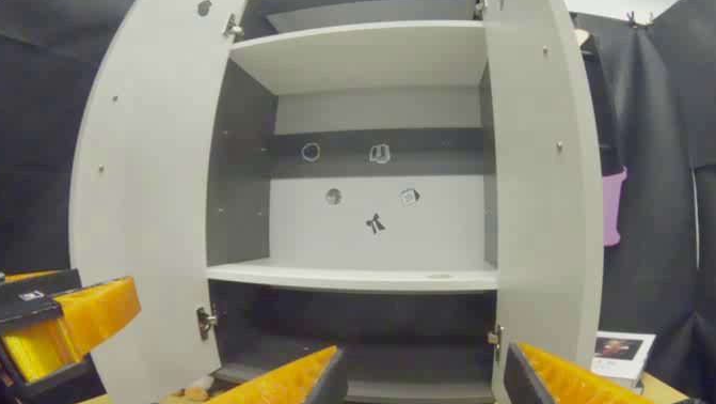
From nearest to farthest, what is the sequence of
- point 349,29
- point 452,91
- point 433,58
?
point 349,29 < point 433,58 < point 452,91

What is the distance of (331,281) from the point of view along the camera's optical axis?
1.477 feet

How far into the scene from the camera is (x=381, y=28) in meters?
0.498

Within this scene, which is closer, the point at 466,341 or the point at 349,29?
the point at 349,29

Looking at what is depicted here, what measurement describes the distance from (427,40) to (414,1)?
17.7 centimetres

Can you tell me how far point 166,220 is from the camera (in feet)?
1.422

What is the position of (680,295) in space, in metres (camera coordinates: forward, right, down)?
(0.665, 0.993, 0.331)

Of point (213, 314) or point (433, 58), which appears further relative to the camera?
point (433, 58)

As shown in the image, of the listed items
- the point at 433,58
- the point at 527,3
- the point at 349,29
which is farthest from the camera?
the point at 433,58

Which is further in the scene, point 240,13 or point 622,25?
point 622,25

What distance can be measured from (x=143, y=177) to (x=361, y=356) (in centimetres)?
48.8

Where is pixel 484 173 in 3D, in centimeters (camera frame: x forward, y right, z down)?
(69.1, 27.0, -7.1)

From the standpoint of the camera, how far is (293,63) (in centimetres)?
63.2

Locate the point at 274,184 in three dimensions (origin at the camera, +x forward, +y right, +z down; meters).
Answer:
(0.802, -0.201, -0.048)

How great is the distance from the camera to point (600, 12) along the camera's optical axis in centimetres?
86.4

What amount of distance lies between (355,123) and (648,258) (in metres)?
0.958

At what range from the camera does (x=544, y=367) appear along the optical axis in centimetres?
10.7

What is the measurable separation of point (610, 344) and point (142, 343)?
2.778 ft

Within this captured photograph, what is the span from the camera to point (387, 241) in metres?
0.731

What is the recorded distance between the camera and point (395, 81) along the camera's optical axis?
719mm

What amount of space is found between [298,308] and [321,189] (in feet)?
1.016

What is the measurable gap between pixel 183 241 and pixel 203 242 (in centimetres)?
5.7

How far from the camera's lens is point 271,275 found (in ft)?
1.584
